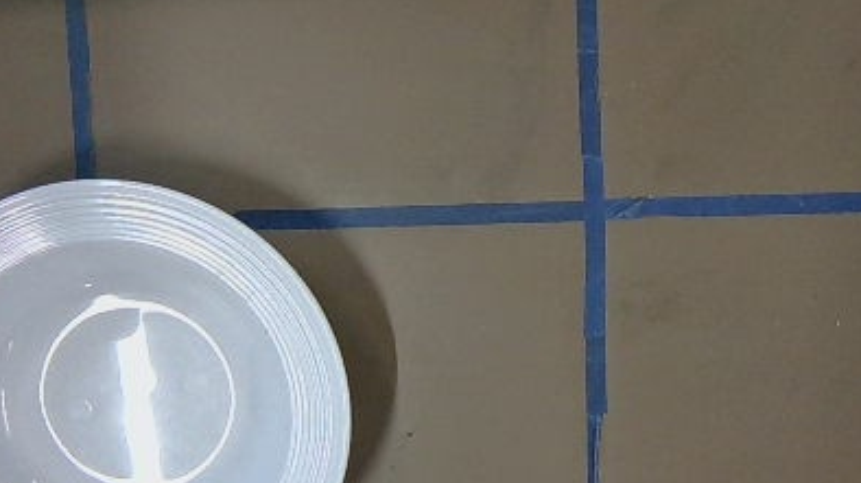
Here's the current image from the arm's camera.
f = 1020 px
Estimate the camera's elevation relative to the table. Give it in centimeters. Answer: About 48.9 cm.
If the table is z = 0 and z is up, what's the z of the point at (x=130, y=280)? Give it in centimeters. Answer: About 1.7 cm.
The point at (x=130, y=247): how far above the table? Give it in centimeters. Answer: About 2.8 cm.
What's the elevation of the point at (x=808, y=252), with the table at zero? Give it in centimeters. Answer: About 0.0 cm.
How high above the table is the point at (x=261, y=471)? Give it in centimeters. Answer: About 1.8 cm.
